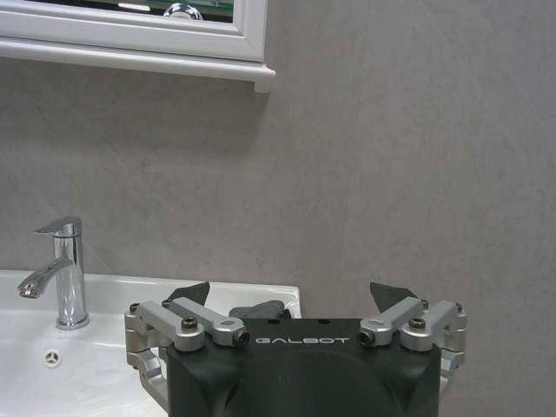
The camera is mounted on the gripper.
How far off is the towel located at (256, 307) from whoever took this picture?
22.9 in
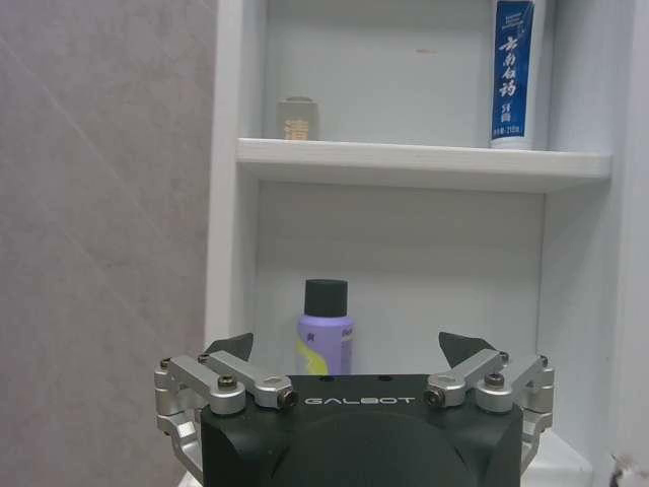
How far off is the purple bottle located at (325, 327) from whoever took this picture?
11.9 in
